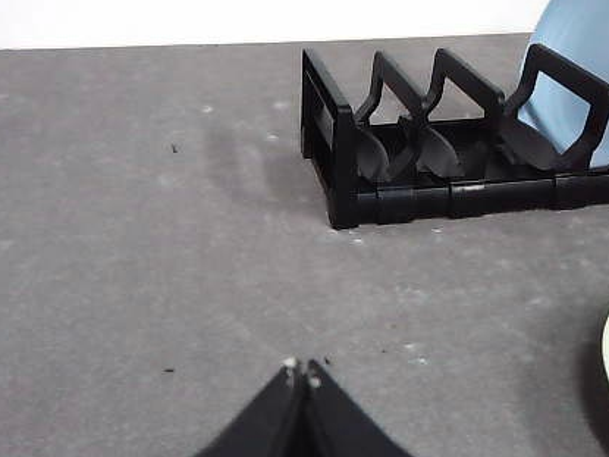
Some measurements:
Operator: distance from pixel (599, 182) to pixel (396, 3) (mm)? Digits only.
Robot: 412
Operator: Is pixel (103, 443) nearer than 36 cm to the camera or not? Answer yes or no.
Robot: Yes.
